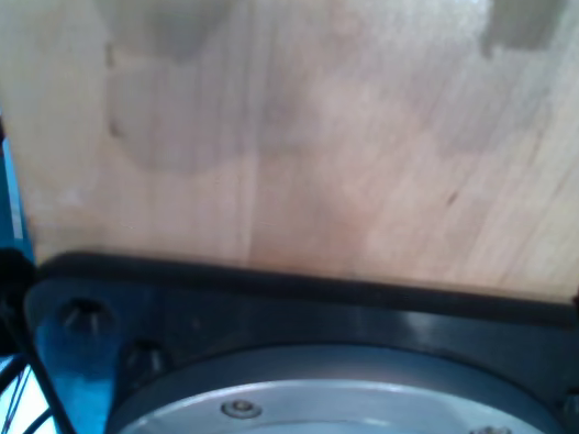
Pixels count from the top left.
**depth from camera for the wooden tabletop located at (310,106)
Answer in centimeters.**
Approx. 11.0 cm

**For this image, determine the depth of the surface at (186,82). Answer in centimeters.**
Approx. 10.7 cm

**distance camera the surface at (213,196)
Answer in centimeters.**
Approx. 12.4 cm

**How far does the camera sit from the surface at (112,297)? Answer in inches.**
Approx. 5.4 in

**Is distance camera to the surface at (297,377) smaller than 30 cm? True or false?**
True

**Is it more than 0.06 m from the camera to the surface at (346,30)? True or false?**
True

